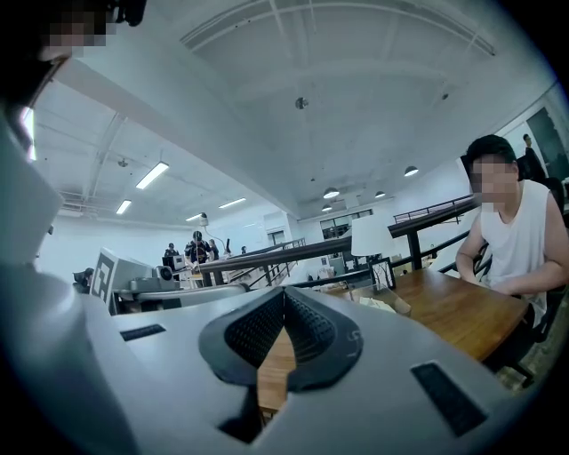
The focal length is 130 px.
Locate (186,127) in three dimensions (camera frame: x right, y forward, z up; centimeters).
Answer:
(-102.7, 102.1, 100.0)

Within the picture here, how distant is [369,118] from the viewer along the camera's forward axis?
2358 mm

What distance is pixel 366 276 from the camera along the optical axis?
0.68 m

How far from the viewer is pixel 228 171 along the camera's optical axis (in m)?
1.82

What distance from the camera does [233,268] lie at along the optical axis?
2.932ft

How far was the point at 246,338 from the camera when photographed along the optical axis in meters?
0.06

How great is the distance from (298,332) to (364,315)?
5.0 centimetres

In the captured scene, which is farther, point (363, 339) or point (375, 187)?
point (375, 187)

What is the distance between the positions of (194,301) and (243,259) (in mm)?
830

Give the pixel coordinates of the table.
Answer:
(461,310)

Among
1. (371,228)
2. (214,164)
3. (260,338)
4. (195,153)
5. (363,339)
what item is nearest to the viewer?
(363,339)

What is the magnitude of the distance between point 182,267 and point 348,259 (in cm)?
645.9

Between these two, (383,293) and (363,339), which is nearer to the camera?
(363,339)

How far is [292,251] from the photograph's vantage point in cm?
79.4

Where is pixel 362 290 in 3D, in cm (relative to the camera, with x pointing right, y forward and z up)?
(29.0, 44.1, -25.1)

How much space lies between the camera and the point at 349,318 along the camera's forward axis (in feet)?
0.20

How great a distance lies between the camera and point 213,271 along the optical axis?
93.6 cm

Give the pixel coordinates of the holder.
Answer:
(385,303)

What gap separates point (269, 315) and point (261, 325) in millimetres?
10
